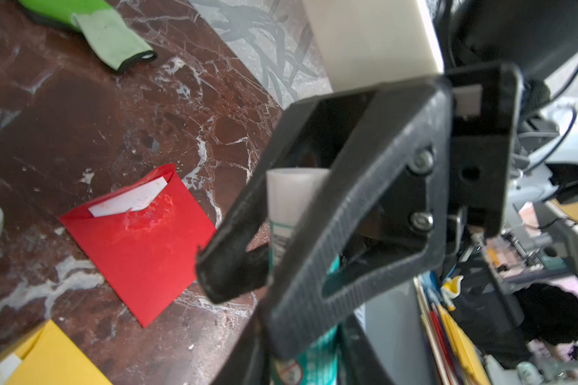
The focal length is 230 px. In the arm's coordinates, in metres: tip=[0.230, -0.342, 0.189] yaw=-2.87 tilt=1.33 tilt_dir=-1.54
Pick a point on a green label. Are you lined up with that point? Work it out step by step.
Green label: at (324, 357)
Going straight down, the gripper lands at: (304, 310)
Gap right in the picture ≈ -0.007 m, after correcting for the viewing angle (in raw pixels, the point is right of the landing spot)
Gap up in the picture ≈ -0.017 m
Picture right, in the arm's axes = (cos(yaw), sin(yaw)) = (cos(-2.87), sin(-2.87)) = (-0.963, -0.268)
Picture up, in the arm's axes = (-sin(yaw), cos(yaw)) = (0.268, -0.963)
Move = gap right × picture right + gap up × picture up = -0.007 × (-0.963, -0.268) + (-0.017) × (0.268, -0.963) = (0.002, 0.018) m
New position = tip + move = (0.230, -0.342) + (0.002, 0.018) = (0.232, -0.324) m
Distance to move = √(0.002² + 0.018²) = 0.018 m
Lined up (within 0.02 m)? 0.018 < 0.02, so yes
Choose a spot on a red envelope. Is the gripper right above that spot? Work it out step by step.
Red envelope: at (139, 247)
Going straight down, the gripper lands at: (304, 310)
Gap right in the picture ≈ -0.047 m
Gap up in the picture ≈ 0.078 m
Picture right, in the arm's axes = (cos(yaw), sin(yaw)) = (cos(-2.87), sin(-2.87)) = (-0.963, -0.268)
Picture up, in the arm's axes = (-sin(yaw), cos(yaw)) = (0.268, -0.963)
Move = gap right × picture right + gap up × picture up = -0.047 × (-0.963, -0.268) + 0.078 × (0.268, -0.963) = (0.066, -0.063) m
New position = tip + move = (0.230, -0.342) + (0.066, -0.063) = (0.296, -0.405) m
Distance to move = √(0.066² + (-0.063)²) = 0.091 m
Lined up (within 0.02 m)? 0.091 ≥ 0.02, so no
